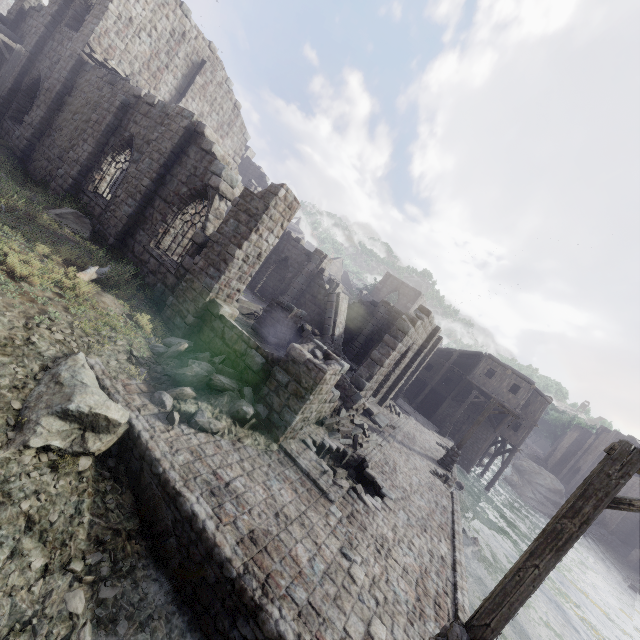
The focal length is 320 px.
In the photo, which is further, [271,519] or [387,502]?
[387,502]

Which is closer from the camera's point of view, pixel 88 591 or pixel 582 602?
pixel 88 591

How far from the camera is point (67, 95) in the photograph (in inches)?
639

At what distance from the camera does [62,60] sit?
53.7ft

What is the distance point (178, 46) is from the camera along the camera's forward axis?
62.1ft

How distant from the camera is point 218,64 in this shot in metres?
21.1

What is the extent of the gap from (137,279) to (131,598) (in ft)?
29.4

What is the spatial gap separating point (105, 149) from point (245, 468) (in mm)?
15281

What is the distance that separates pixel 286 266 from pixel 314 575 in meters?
23.3

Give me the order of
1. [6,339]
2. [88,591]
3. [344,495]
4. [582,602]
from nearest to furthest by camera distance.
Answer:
[88,591]
[6,339]
[344,495]
[582,602]

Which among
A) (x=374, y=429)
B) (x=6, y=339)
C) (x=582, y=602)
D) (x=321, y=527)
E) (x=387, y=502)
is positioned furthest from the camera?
(x=582, y=602)

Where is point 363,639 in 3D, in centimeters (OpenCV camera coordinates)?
(69, 504, 504)

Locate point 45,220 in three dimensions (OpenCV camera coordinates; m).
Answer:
(-9.04, -3.28, 10.54)

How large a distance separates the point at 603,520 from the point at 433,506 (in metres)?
47.4

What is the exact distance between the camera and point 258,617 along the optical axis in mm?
4348

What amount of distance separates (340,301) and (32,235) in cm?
1799

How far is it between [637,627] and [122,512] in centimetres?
3534

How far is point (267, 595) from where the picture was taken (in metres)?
4.56

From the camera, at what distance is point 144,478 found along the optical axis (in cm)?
547

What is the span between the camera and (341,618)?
16.8 ft

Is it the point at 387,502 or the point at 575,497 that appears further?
the point at 387,502

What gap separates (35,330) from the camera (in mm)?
6211

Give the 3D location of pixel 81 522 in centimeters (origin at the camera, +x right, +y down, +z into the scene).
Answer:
(-344, 292, 462)
